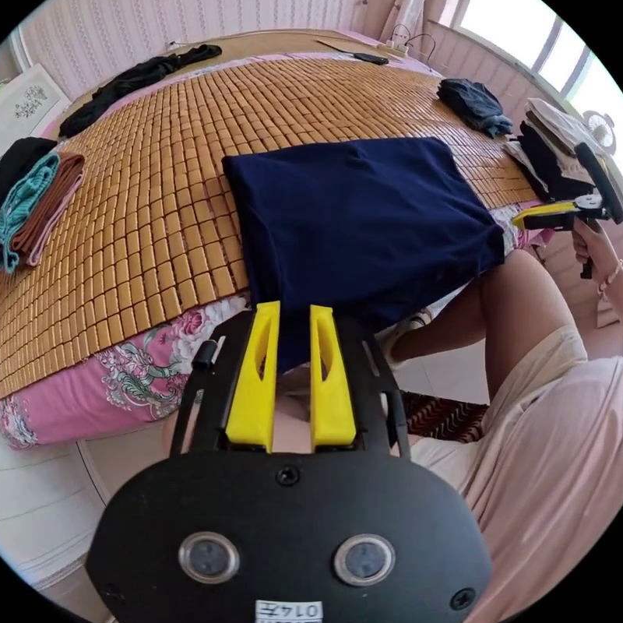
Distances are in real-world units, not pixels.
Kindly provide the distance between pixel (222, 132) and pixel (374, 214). 40.9 cm
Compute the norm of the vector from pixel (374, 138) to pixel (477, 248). 35.3 cm
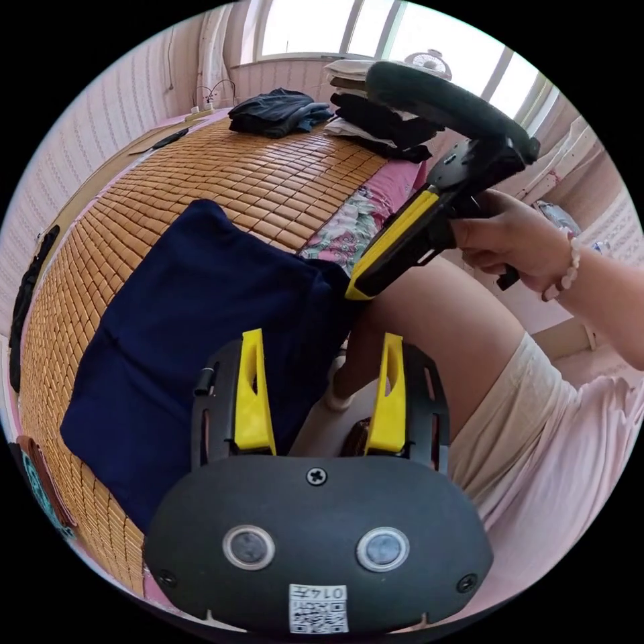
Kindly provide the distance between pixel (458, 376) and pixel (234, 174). 59.6 cm
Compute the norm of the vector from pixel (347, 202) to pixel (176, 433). 48.1 cm
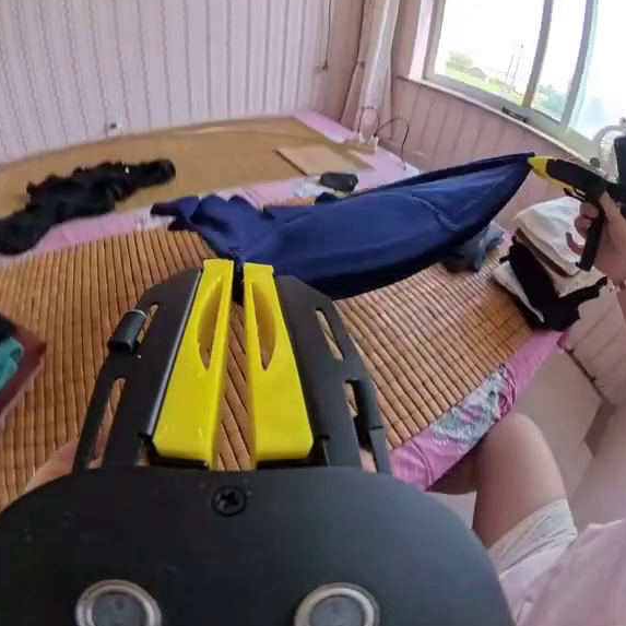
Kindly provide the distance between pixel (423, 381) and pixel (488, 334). 33.6 cm
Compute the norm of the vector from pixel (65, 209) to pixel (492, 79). 279.0 cm
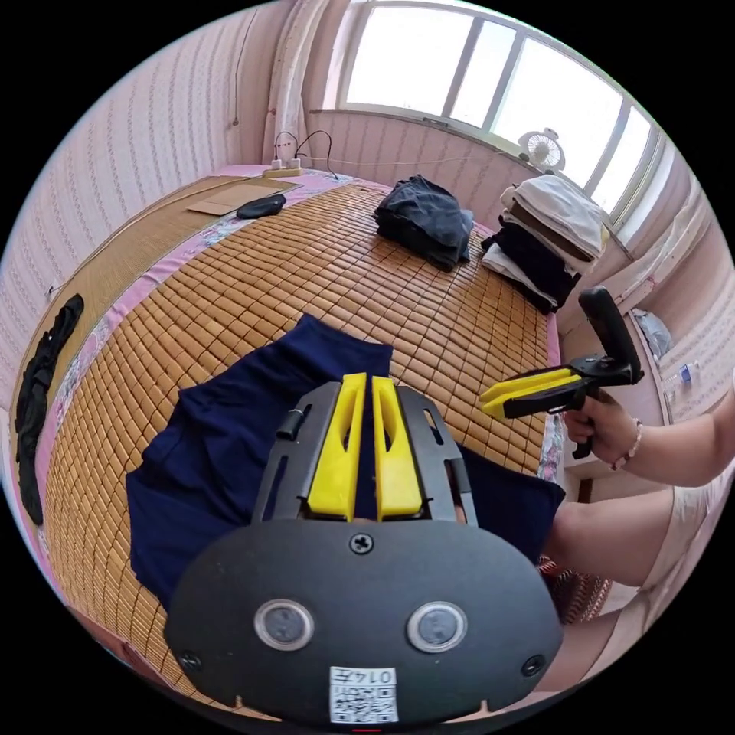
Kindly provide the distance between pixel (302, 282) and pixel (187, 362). 28.7 cm
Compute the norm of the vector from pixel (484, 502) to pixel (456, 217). 75.2 cm
